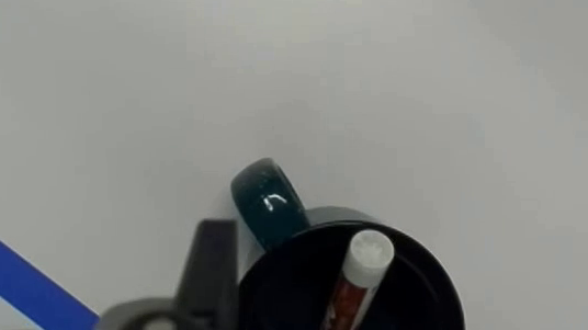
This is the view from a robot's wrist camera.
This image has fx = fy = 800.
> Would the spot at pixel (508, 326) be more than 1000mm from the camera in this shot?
Nope.
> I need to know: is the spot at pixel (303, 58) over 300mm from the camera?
Yep.
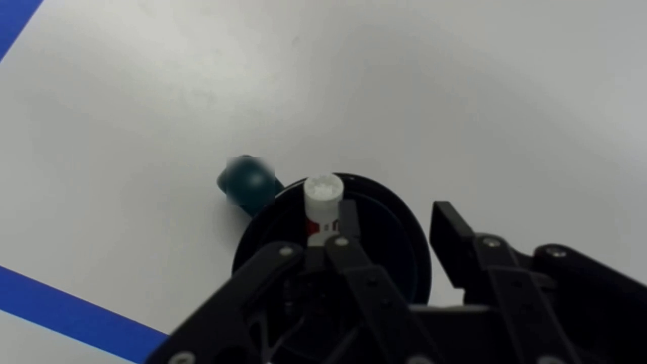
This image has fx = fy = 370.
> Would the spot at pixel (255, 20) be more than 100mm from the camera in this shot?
Yep.
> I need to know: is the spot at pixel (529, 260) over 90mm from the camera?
Yep.
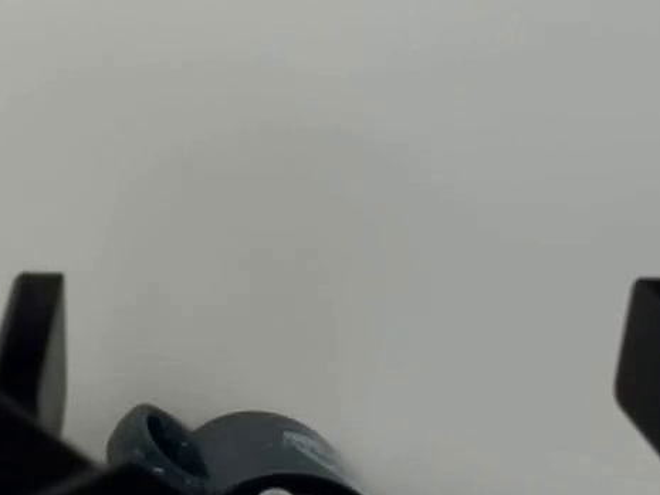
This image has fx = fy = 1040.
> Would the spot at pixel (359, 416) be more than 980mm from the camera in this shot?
Nope.
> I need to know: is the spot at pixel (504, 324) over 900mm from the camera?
Nope.
